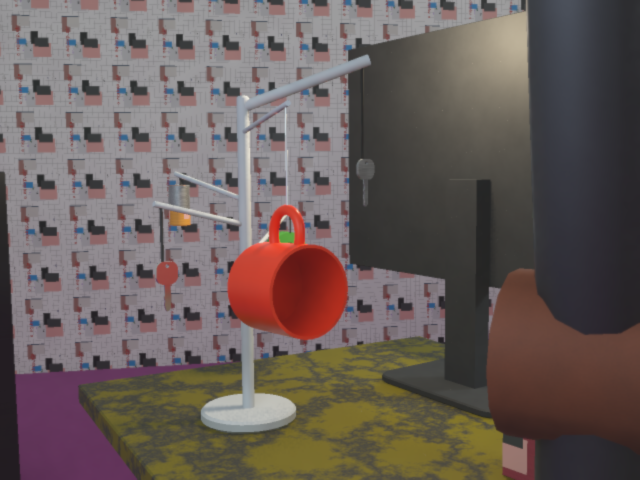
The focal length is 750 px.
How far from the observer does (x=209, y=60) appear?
3902 millimetres

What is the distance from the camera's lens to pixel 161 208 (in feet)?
2.665

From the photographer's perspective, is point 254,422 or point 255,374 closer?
point 254,422

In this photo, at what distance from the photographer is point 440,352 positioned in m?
1.208

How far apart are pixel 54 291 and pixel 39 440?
1.111 metres

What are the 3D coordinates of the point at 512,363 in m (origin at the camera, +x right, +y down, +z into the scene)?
(0.094, 0.060, 0.367)

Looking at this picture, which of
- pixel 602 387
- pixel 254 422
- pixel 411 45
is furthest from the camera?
pixel 411 45

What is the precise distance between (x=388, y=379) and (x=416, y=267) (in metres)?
0.169

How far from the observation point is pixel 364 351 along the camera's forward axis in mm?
1220

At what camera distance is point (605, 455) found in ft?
1.175

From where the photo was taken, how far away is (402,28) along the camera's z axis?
407.4 cm

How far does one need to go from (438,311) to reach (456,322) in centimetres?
331.9

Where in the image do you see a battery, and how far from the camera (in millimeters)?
(180, 199), 927 millimeters

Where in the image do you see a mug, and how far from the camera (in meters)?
[296, 285], 0.769 meters

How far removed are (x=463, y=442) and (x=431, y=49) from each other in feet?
1.742

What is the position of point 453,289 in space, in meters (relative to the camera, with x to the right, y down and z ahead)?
(0.176, 0.065, 0.996)

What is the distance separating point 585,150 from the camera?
331 millimetres

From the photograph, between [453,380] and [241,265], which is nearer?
[241,265]

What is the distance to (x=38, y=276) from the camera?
3846 millimetres
